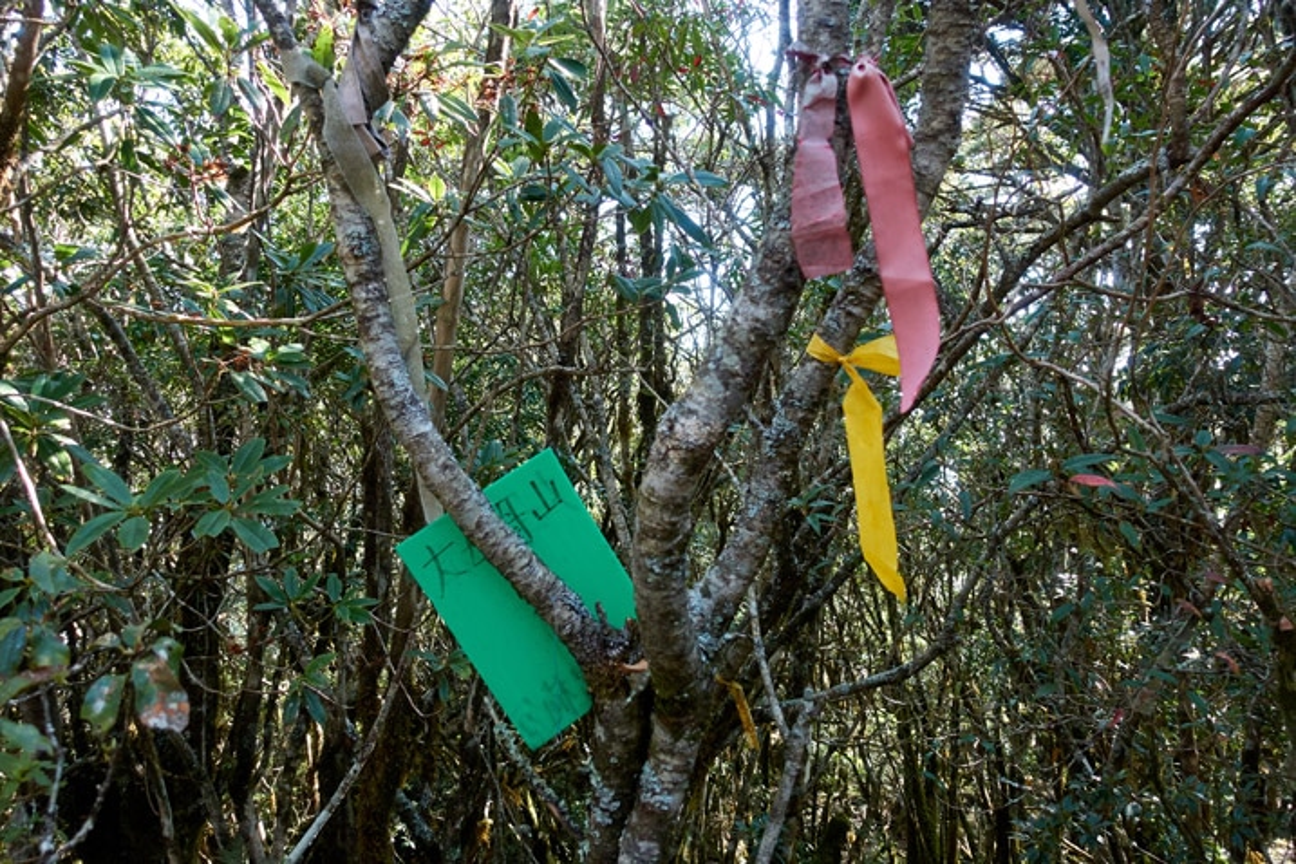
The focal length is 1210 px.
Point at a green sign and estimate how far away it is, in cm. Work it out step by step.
Location: (505, 613)
Edges: (516, 469), (534, 747)
Apparent size = sqrt((534 - 516)^2 + (747 - 469)^2) = 279 px
Real size ≈ 27.1 cm
Depth = focal length * real size / apparent size = 1210 * 27.1 / 279 = 117.5 cm
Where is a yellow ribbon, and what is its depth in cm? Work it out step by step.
Location: (868, 454)
Edges: (855, 349), (901, 601)
Apparent size = sqrt((901 - 855)^2 + (601 - 349)^2) = 256 px
Real size ≈ 21.4 cm
Depth = focal length * real size / apparent size = 1210 * 21.4 / 256 = 101.1 cm
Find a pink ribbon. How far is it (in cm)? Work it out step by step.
Location: (882, 210)
Edges: (821, 58), (911, 405)
Apparent size = sqrt((911 - 821)^2 + (405 - 58)^2) = 358 px
Real size ≈ 28.5 cm
Depth = focal length * real size / apparent size = 1210 * 28.5 / 358 = 96.3 cm
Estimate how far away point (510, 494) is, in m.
1.202
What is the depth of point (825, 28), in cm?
105.6
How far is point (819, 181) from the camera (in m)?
0.987
